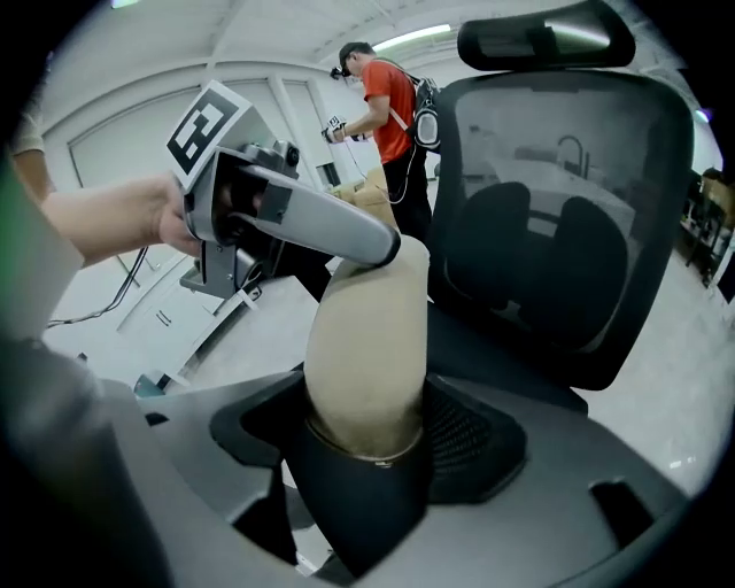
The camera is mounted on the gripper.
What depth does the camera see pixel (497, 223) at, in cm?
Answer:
Roughly 28.3 cm from the viewpoint.
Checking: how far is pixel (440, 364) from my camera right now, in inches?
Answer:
It's roughly 13.3 in from the lens.
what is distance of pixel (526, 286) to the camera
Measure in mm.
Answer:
About 262 mm from the camera.
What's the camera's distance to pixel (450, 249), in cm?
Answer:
37.8 cm, roughly.
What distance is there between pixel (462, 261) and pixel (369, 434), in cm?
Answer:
~38.4 cm
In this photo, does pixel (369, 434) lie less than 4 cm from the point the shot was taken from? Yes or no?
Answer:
no
